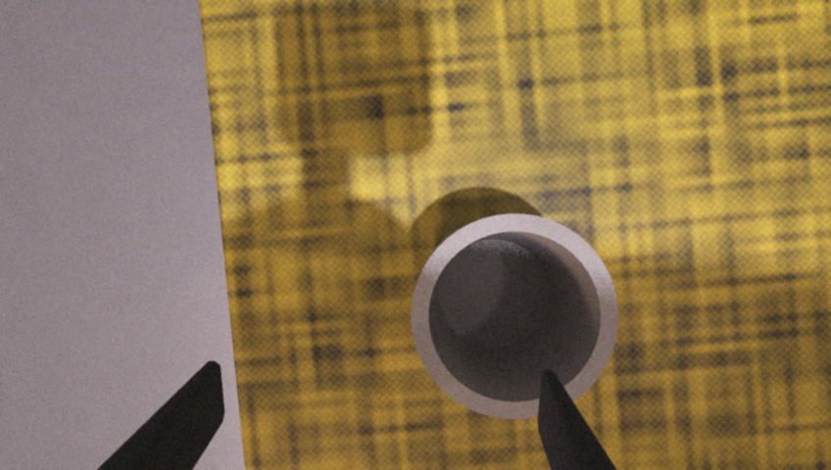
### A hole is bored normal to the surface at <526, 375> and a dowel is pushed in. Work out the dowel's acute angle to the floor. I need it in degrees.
About 3 degrees.

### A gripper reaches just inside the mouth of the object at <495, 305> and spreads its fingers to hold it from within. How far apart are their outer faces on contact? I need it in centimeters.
About 4.8 cm.

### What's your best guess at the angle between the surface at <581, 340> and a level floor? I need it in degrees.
About 89 degrees.

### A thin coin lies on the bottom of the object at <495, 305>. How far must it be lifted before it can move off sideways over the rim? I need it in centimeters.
About 4.9 cm.

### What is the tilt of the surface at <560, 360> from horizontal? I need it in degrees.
About 88 degrees.

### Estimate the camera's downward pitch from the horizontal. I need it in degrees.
About 88 degrees.

